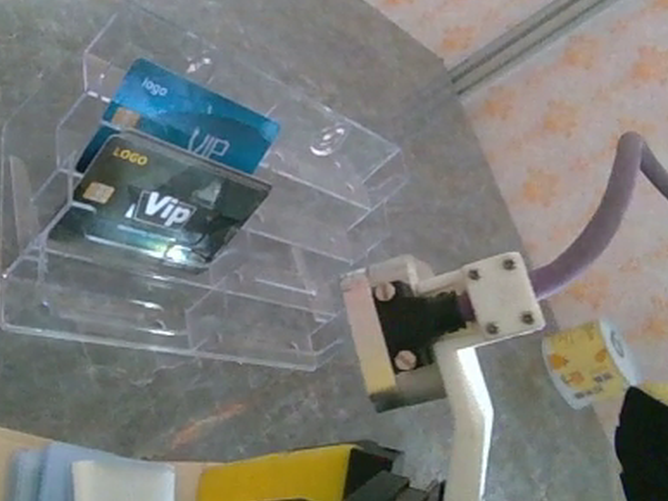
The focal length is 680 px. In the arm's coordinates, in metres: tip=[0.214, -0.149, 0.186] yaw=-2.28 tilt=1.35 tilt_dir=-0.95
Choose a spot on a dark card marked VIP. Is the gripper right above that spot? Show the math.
Dark card marked VIP: pixel (166, 208)
Where the gripper would land: left of the image
Error right in the image ≈ 0.059 m
Error up in the image ≈ 0.156 m
Image right, in the arm's axes = (cos(yaw), sin(yaw)) = (cos(-2.28), sin(-2.28)) = (-0.651, -0.759)
Image up, in the arm's axes = (-sin(yaw), cos(yaw)) = (0.759, -0.651)
Move = error right × image right + error up × image up = 0.059 × (-0.651, -0.759) + 0.156 × (0.759, -0.651) = (0.080, -0.146) m
Target = tip + move = (0.214, -0.149) + (0.080, -0.146) = (0.294, -0.295) m
Distance to move = √(0.080² + (-0.146)²) = 0.166 m
Lined up (within 0.02 m)? 0.166 ≥ 0.02, so no
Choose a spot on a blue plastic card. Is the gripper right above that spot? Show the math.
Blue plastic card: pixel (195, 113)
Where the gripper would land: left of the image
Error right in the image ≈ 0.046 m
Error up in the image ≈ 0.183 m
Image right, in the arm's axes = (cos(yaw), sin(yaw)) = (cos(-2.28), sin(-2.28)) = (-0.651, -0.759)
Image up, in the arm's axes = (-sin(yaw), cos(yaw)) = (0.759, -0.651)
Move = error right × image right + error up × image up = 0.046 × (-0.651, -0.759) + 0.183 × (0.759, -0.651) = (0.109, -0.154) m
Target = tip + move = (0.214, -0.149) + (0.109, -0.154) = (0.323, -0.303) m
Distance to move = √(0.109² + (-0.154)²) = 0.189 m
Lined up (within 0.02 m)? 0.189 ≥ 0.02, so no
